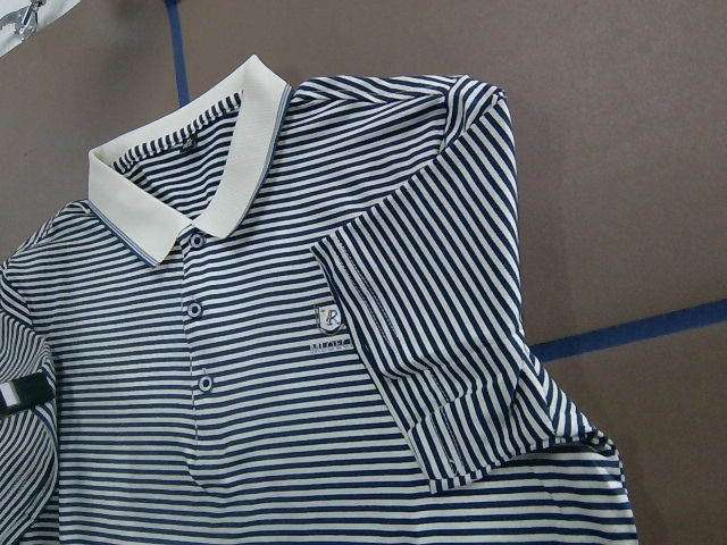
measured depth of point (329, 189):
13 inches
point (139, 149) camera distance:
16 inches
depth separation point (376, 18) to point (89, 202):
2 inches
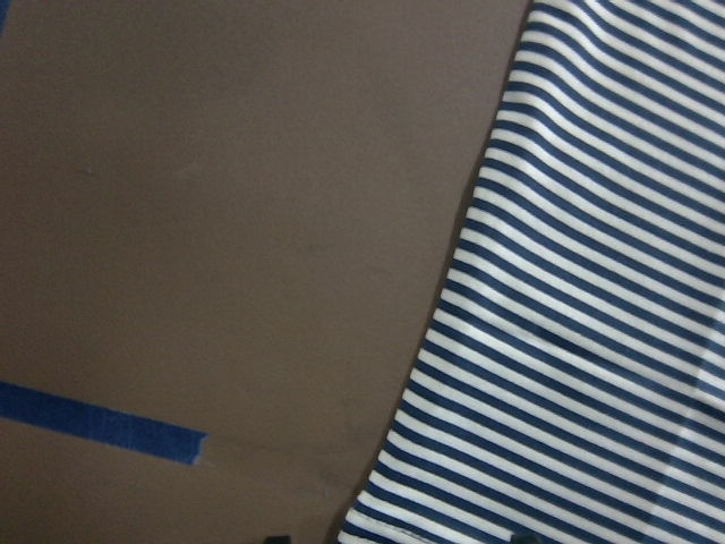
measured depth of point (42, 356):
6 inches
point (47, 399) camera distance:
6 inches
